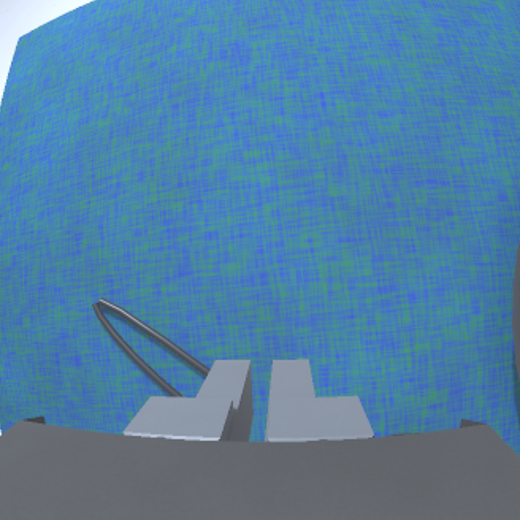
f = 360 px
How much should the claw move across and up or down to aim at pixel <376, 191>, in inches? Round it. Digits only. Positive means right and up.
(2, 3)

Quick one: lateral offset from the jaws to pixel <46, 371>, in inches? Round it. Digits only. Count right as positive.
-6

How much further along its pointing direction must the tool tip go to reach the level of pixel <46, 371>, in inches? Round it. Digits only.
2

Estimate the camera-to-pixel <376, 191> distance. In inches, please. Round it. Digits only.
7

